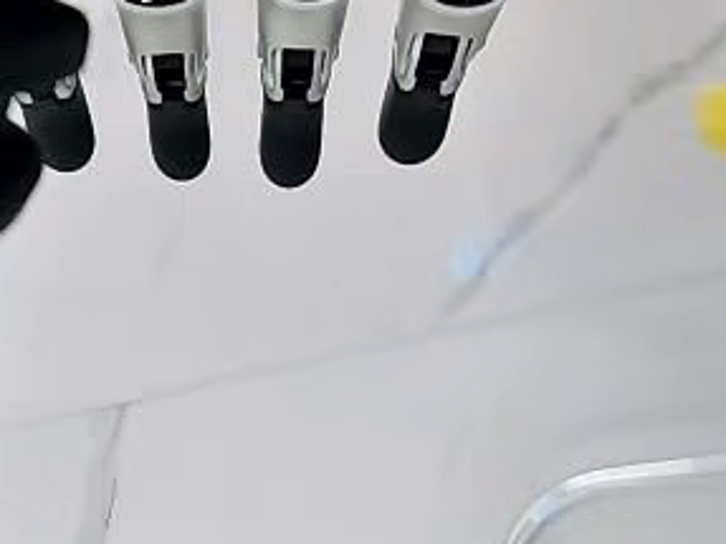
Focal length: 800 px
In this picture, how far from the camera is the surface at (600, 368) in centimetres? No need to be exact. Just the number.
73
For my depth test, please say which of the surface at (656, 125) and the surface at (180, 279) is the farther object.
surface at (180, 279)
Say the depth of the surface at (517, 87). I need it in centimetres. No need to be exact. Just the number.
72
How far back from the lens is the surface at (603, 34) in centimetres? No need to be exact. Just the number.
70
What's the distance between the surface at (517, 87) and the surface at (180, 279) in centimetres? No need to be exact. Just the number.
37
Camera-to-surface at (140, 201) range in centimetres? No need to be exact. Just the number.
81
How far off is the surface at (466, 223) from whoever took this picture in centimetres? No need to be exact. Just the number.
74
